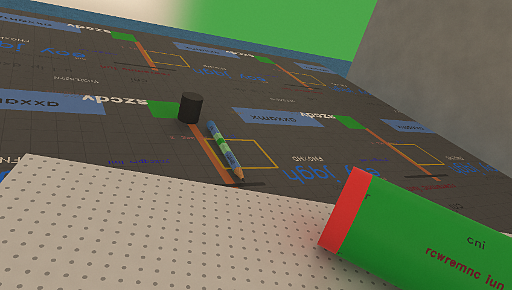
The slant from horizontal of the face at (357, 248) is 82 degrees.
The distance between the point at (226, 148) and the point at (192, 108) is 7 cm.
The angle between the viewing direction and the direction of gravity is 65 degrees.
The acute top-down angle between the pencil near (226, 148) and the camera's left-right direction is 67 degrees.
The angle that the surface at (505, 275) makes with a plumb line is 42 degrees.
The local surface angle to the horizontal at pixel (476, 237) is 21 degrees.
